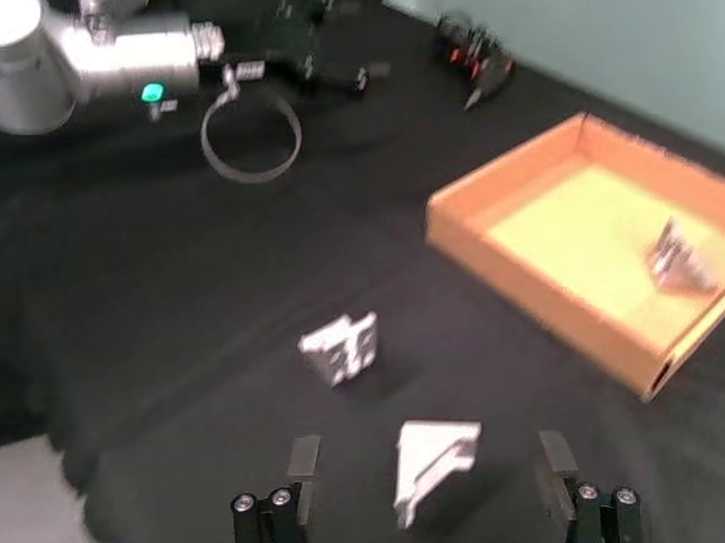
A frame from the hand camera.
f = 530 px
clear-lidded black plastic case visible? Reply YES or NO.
NO

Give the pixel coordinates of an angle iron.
<434, 468>

